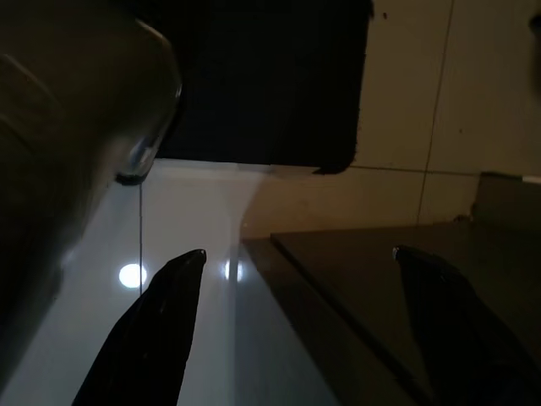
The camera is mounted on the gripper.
How far away does pixel (460, 76) sit from the point where this was shot, in cm? Just the number.
79.7
depth of pixel (354, 340)
Measure in cm. Just the number.
31.7
Would you say pixel (468, 128) or pixel (326, 298) is farther from the camera?
pixel (468, 128)
For my depth test, please say which of pixel (193, 289) and pixel (461, 148) is the farther object.
pixel (461, 148)
